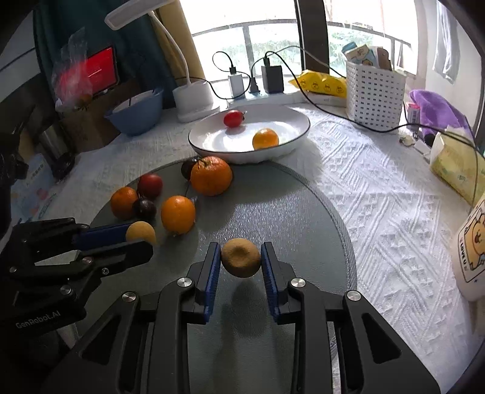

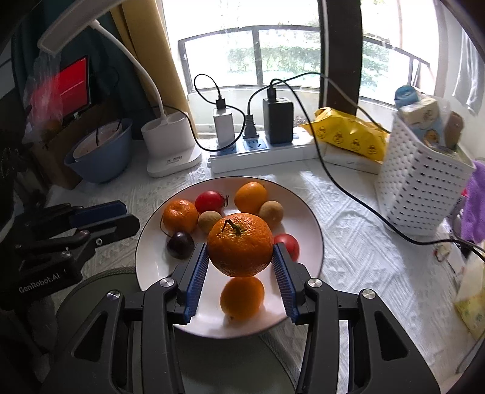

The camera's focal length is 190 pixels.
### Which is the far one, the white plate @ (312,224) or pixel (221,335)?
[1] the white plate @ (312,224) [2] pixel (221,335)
1

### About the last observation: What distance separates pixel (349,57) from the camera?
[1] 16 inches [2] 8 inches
2

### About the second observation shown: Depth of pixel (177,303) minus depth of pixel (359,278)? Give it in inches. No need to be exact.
-3 inches

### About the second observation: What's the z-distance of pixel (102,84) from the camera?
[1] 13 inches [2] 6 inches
1

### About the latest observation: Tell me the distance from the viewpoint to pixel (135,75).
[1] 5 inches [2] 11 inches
2

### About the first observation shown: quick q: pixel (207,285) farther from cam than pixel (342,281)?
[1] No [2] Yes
1

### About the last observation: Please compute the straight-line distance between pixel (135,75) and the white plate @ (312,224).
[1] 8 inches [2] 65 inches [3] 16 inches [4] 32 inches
3

